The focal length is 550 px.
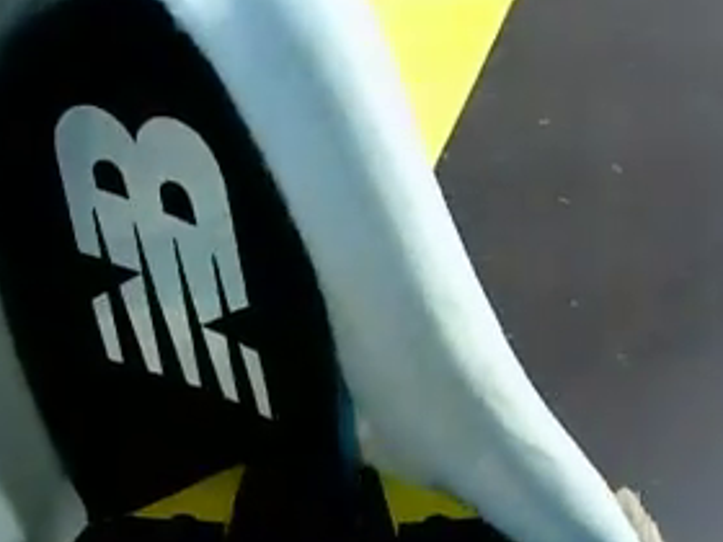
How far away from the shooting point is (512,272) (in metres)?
0.132

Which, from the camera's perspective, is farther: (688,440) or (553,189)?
(688,440)

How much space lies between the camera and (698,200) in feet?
0.446

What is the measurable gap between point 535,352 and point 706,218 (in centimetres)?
6.7

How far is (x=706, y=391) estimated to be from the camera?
5.87 inches

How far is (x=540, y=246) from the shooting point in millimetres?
132

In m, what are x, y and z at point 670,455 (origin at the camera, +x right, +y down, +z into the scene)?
(0.103, 0.060, 0.152)

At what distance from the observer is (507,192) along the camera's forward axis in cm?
12.8

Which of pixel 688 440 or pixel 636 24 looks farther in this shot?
pixel 688 440

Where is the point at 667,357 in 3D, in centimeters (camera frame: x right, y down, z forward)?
(9.2, 2.6, 14.4)

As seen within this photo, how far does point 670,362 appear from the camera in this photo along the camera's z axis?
0.474ft

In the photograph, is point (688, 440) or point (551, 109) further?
point (688, 440)

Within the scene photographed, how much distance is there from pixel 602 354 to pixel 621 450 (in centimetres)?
3.5

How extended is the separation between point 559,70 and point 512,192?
34 millimetres

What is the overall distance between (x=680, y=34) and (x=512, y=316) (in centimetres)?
9.6

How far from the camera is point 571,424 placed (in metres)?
0.144

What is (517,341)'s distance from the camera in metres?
0.136
